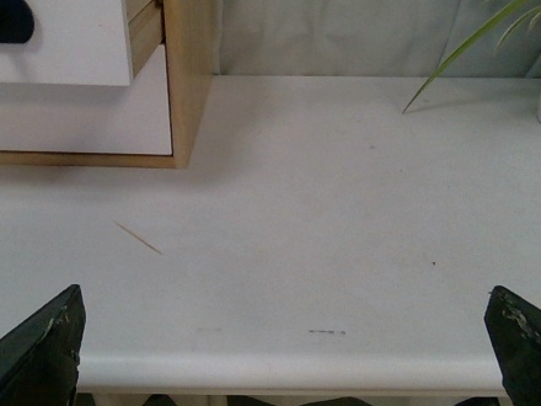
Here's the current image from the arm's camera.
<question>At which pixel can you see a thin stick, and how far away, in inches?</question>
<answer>column 139, row 238, 13.8 inches</answer>
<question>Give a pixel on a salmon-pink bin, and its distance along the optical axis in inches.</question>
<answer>No salmon-pink bin in view, so I can't say.</answer>
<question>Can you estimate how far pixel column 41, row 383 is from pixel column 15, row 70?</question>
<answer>10.0 inches</answer>
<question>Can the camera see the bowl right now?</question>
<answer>no</answer>
